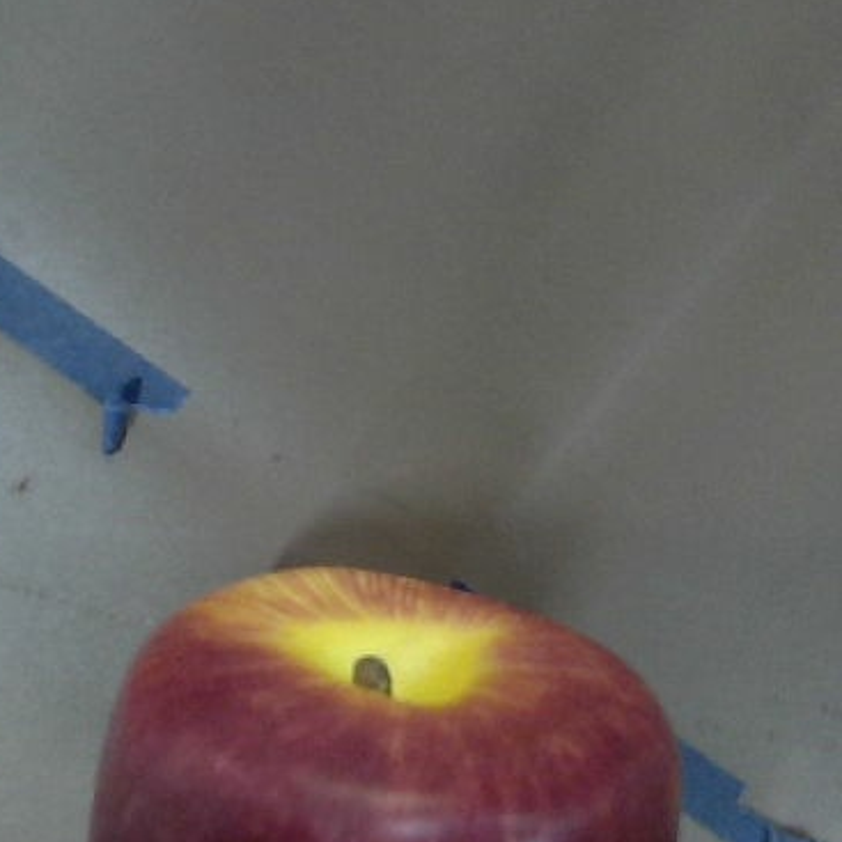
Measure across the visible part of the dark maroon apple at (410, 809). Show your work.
True size ≈ 6.7 cm
Endpoints: (95, 809), (677, 809)
Apparent size = 677 − 95 = 582 px
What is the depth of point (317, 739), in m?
0.112
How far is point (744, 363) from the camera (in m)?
0.156
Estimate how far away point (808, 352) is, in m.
0.155
